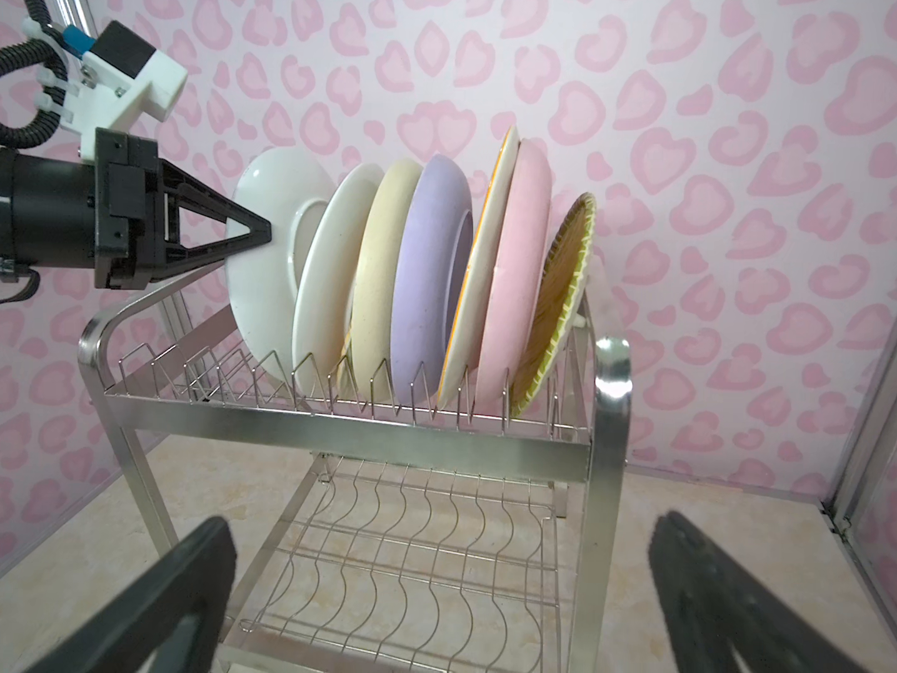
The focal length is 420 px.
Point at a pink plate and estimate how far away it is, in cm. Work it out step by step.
Position in the image: (519, 272)
Endpoints: (494, 401), (541, 145)
Apparent size = sqrt((541 - 494)^2 + (401 - 145)^2) = 260 px
Actual size: about 16.7 cm
Depth = focal length * actual size / apparent size = 420 * 16.7 / 260 = 27.0 cm
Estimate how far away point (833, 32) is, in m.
0.44
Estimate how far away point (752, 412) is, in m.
0.62
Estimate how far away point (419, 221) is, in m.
0.27
